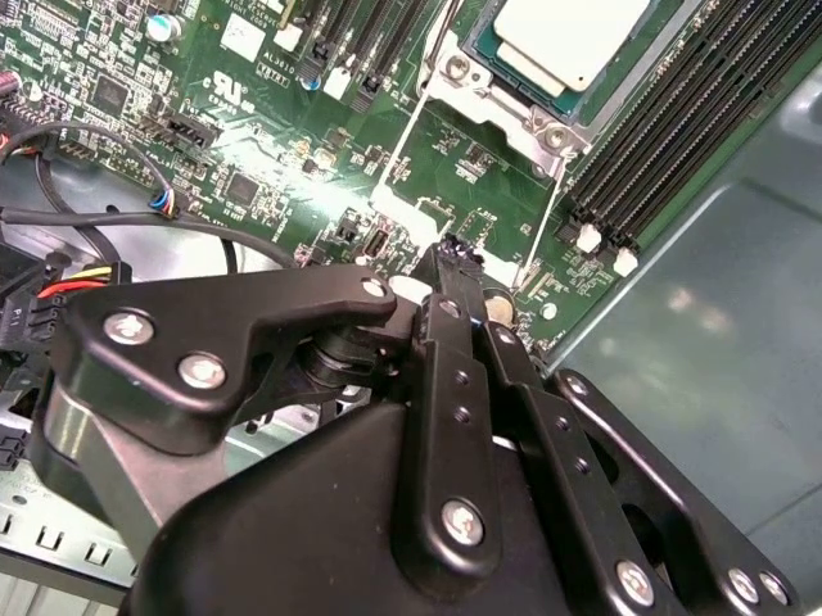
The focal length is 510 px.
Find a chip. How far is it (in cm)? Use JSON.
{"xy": [109, 99], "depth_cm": 19.4}
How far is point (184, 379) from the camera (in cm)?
6.7
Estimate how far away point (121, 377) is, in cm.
6.4
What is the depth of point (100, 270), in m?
0.194
